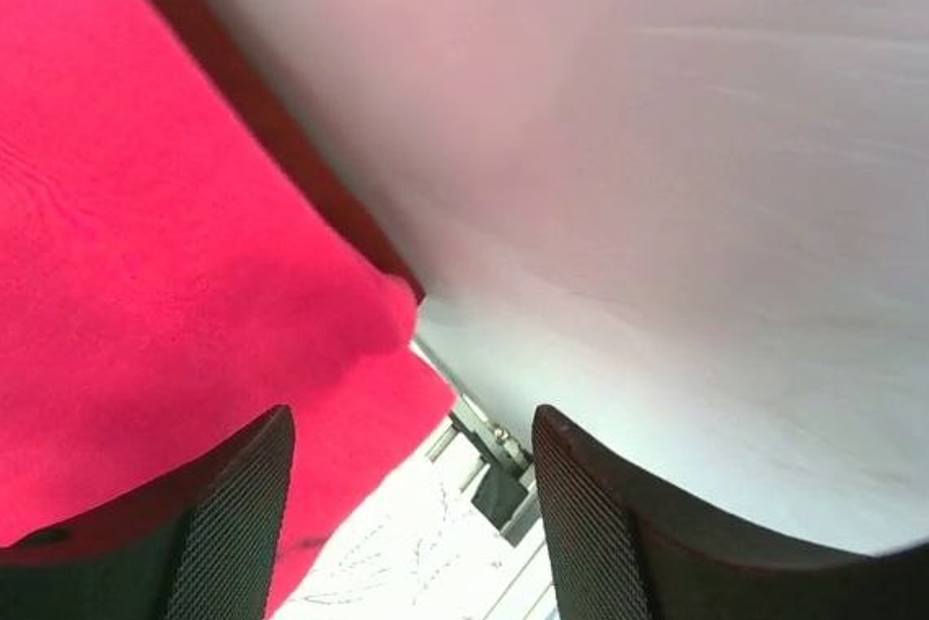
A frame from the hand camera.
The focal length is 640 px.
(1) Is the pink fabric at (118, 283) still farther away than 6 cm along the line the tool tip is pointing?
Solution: No
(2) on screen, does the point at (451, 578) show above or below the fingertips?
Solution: Below
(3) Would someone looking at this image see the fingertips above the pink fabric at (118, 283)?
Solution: No
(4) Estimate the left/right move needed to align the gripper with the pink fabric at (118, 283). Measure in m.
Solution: Left 0.079 m
